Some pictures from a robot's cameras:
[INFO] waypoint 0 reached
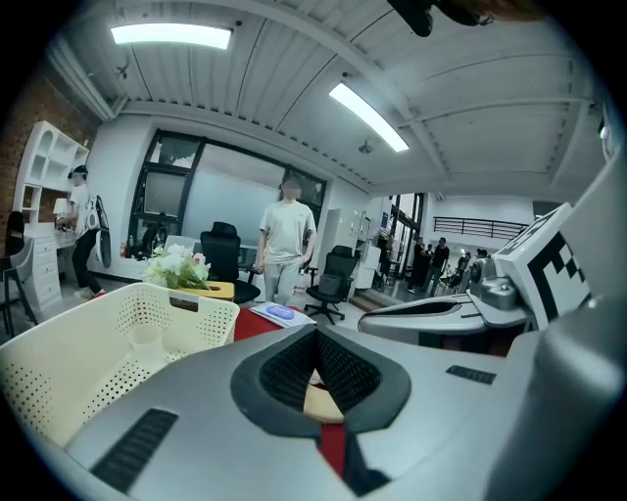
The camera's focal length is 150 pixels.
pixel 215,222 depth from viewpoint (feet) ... 4.7
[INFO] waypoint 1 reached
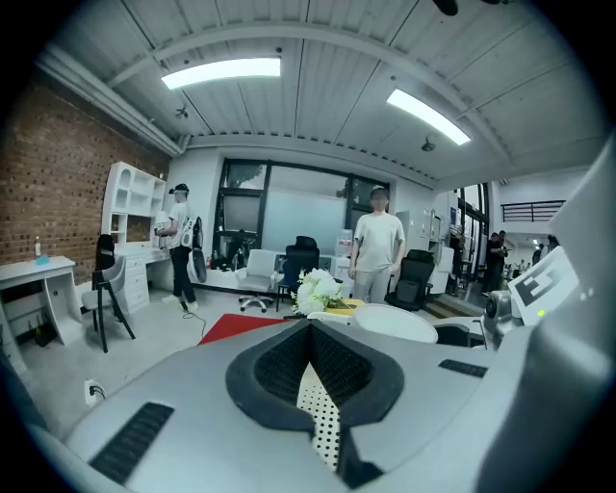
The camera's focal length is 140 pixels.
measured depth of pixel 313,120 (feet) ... 5.7
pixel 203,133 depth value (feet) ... 6.3
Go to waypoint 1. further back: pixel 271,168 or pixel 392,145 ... pixel 271,168
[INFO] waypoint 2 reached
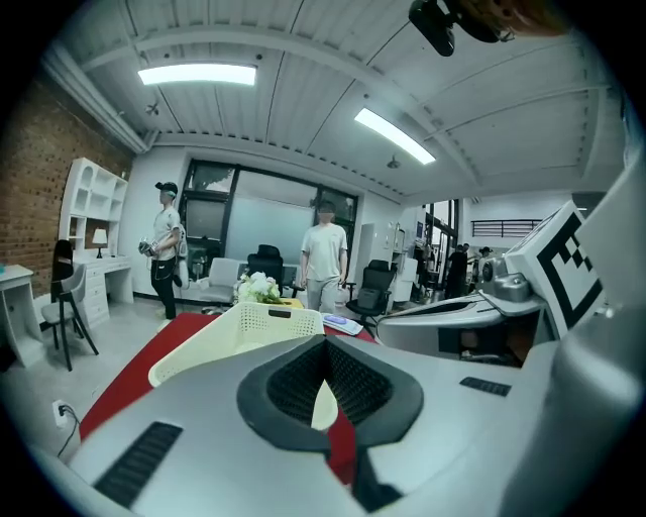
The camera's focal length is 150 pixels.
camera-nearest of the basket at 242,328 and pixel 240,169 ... basket at 242,328
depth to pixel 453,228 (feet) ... 14.5
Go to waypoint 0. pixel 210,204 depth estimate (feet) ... 7.1
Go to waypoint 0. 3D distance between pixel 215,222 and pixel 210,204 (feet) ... 3.6
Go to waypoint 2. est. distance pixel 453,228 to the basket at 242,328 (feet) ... 21.3
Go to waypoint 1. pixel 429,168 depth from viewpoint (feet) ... 7.3
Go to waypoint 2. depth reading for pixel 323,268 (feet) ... 5.7
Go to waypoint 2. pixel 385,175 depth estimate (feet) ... 8.9
